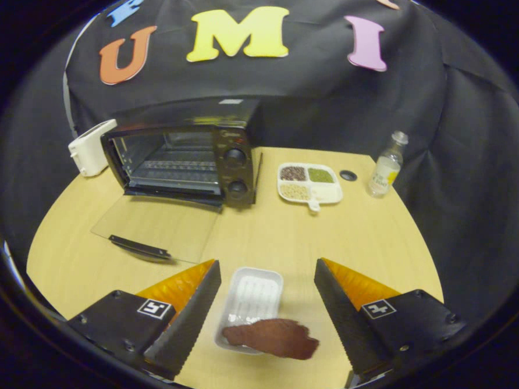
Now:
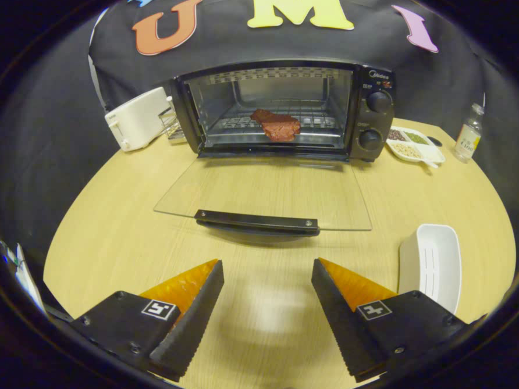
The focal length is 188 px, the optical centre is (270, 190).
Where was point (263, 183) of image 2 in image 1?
[159, 219]
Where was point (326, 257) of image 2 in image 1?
hidden
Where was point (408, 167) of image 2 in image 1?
[292, 208]
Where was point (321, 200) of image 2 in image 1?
[192, 236]
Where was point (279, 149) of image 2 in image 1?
[177, 192]
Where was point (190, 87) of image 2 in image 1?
[114, 142]
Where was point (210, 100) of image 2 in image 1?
[134, 148]
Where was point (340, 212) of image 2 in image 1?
[200, 247]
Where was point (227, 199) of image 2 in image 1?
[136, 228]
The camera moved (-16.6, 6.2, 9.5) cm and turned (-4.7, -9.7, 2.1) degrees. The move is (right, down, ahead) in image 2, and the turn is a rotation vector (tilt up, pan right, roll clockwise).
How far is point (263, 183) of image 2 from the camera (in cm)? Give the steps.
Match in image 1: (159, 219)
Lens distortion: too large to triangulate
Estimated depth ≈ 30.0 cm
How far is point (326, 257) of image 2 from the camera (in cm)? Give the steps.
Match in image 1: hidden, so can't triangulate
Estimated depth ≈ 19.4 cm
